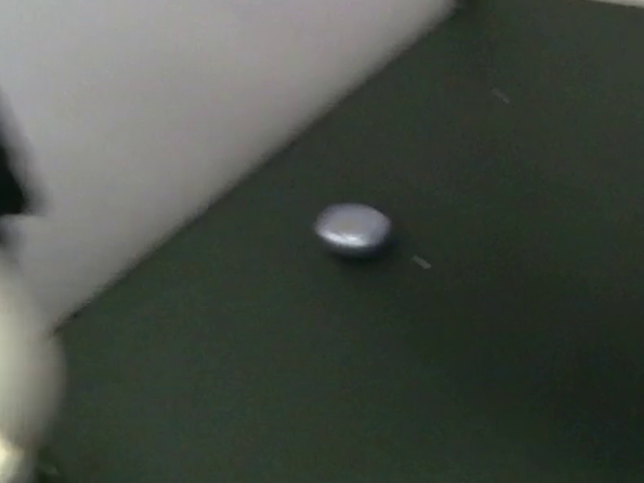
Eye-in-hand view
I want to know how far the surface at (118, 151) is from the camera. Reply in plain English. Measured from the camera, the surface at (118, 151) is 78.2 centimetres away.
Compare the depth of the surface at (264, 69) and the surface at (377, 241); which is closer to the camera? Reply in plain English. In the comparison between the surface at (264, 69) and the surface at (377, 241), the closer to the camera is the surface at (377, 241).
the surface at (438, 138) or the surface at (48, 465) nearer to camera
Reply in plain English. Between the surface at (438, 138) and the surface at (48, 465), the one more in the foreground is the surface at (48, 465).
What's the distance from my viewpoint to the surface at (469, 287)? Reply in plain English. The surface at (469, 287) is at a depth of 55.3 centimetres.
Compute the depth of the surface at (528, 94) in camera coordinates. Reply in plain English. Seen from the camera, the surface at (528, 94) lies at a depth of 69.9 centimetres.
